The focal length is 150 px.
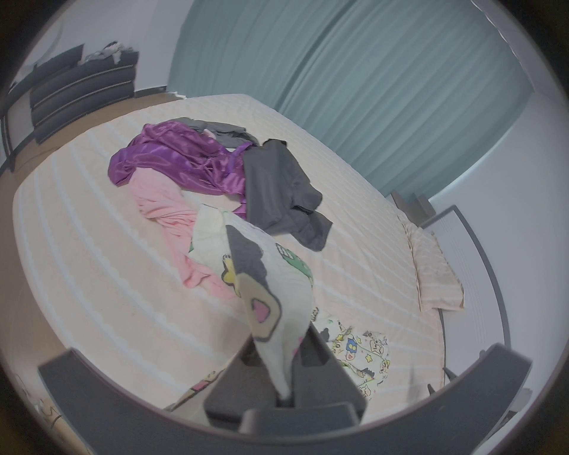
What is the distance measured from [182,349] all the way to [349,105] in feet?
5.337

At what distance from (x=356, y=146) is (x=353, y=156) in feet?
0.319

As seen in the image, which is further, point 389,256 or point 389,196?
point 389,196

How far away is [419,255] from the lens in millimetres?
753

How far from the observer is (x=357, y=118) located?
41.35 inches

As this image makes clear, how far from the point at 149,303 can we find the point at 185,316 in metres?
0.065

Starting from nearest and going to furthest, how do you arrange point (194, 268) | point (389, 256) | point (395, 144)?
1. point (194, 268)
2. point (389, 256)
3. point (395, 144)

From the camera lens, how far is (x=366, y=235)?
61.7 centimetres

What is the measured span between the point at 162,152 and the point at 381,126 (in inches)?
59.37

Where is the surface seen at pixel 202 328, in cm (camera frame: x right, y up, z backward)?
(-13.4, -16.7, -20.6)

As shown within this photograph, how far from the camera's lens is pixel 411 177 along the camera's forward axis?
124.8 cm

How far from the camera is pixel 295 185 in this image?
1.388ft

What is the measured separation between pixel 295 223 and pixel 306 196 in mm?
82

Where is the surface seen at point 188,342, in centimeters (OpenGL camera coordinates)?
(-15.1, -18.3, -18.3)

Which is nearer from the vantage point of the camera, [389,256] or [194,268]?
[194,268]

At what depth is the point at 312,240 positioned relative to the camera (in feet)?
1.361

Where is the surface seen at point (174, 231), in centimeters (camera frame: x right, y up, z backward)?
(-19.1, -0.6, -23.5)

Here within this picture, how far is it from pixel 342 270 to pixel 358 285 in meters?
0.077

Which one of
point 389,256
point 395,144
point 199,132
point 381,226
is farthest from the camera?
point 395,144

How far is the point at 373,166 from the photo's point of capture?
50.38 inches

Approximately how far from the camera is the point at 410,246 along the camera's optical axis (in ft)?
2.721

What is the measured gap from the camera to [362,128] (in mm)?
1091
